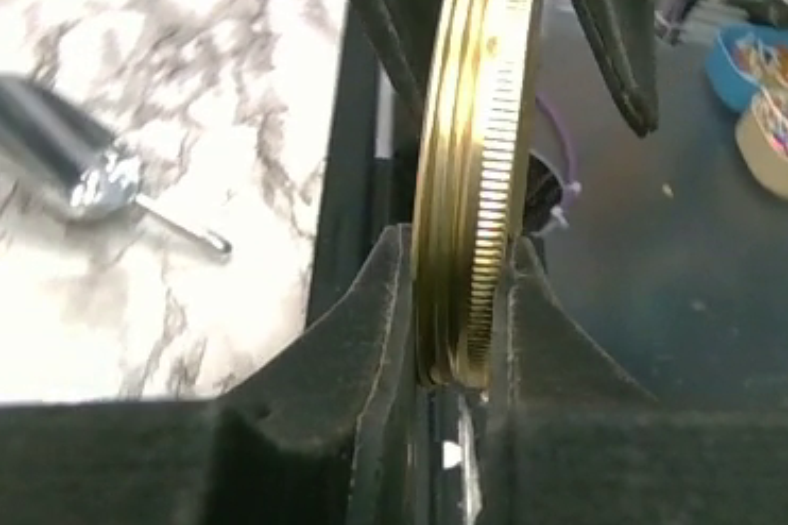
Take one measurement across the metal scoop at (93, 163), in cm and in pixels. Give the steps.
Physical size ≈ 5.5 cm
Edges: (55, 208), (116, 137)
Apparent size = √((116 − 55)² + (208 − 137)²) = 94 px
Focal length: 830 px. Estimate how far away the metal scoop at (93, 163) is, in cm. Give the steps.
Depth = focal length × physical size / apparent size = 830 × 5.5 / 94 = 48.6 cm
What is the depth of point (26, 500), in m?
0.031
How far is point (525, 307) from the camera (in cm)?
10.4
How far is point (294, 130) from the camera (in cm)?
61.9
